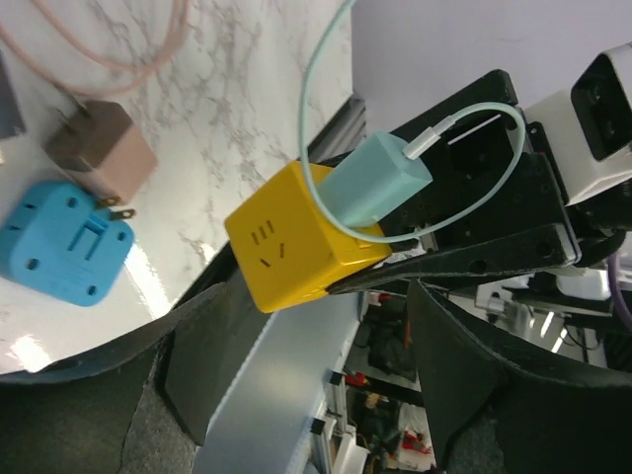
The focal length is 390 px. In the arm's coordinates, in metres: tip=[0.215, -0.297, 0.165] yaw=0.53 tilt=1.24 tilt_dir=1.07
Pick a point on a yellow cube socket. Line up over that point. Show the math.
Yellow cube socket: at (290, 254)
Where the gripper would land: (63, 237)
Error right in the picture ≈ 0.033 m
Error up in the picture ≈ -0.004 m
Picture right, in the arm's axes = (cos(yaw), sin(yaw)) = (cos(0.53), sin(0.53)) = (0.863, 0.506)
Picture up, in the arm's axes = (-sin(yaw), cos(yaw)) = (-0.506, 0.863)
Move = error right × picture right + error up × picture up = 0.033 × (0.863, 0.506) + (-0.004) × (-0.506, 0.863) = (0.031, 0.013) m
Goal = tip + move = (0.215, -0.297) + (0.031, 0.013) = (0.246, -0.284) m
Distance to move = √(0.031² + 0.013²) = 0.034 m
Lined up before the move (within 0.02 m)? 0.034 ≥ 0.02, so no
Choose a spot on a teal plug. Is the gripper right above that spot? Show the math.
Teal plug: at (376, 178)
Where the gripper would land: (63, 237)
Error right in the picture ≈ 0.049 m
Error up in the picture ≈ 0.033 m
Picture right, in the arm's axes = (cos(yaw), sin(yaw)) = (cos(0.53), sin(0.53)) = (0.863, 0.506)
Picture up, in the arm's axes = (-sin(yaw), cos(yaw)) = (-0.506, 0.863)
Move = error right × picture right + error up × picture up = 0.049 × (0.863, 0.506) + 0.033 × (-0.506, 0.863) = (0.026, 0.053) m
Goal = tip + move = (0.215, -0.297) + (0.026, 0.053) = (0.241, -0.244) m
Distance to move = √(0.026² + 0.053²) = 0.059 m
Lined up (within 0.02 m)? 0.059 ≥ 0.02, so no
